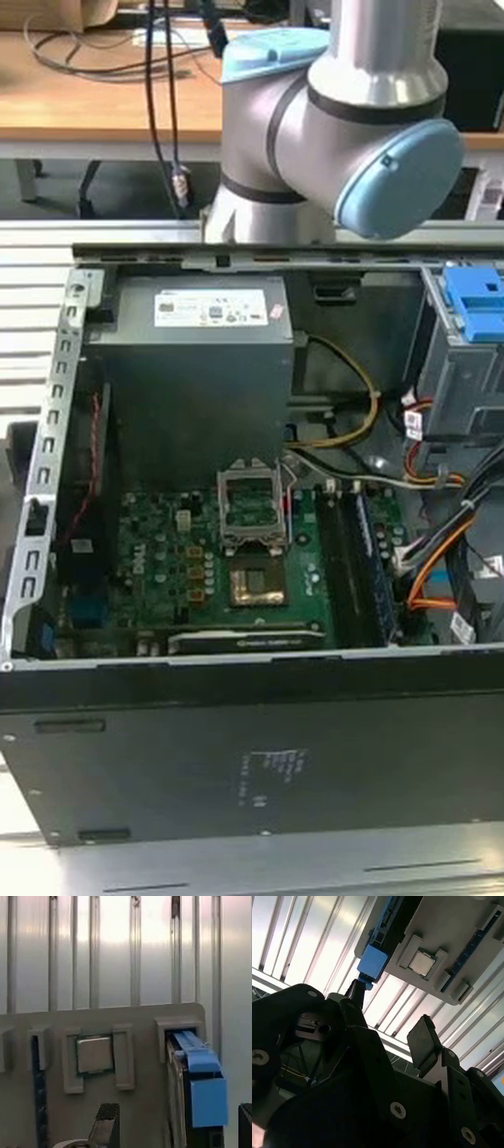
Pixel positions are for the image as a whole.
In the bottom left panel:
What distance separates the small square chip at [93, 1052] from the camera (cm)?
35.6 cm
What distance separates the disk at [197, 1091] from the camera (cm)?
21.7 cm
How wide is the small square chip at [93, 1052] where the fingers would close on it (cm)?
3.2 cm
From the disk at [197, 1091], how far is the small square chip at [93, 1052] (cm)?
16.1 cm
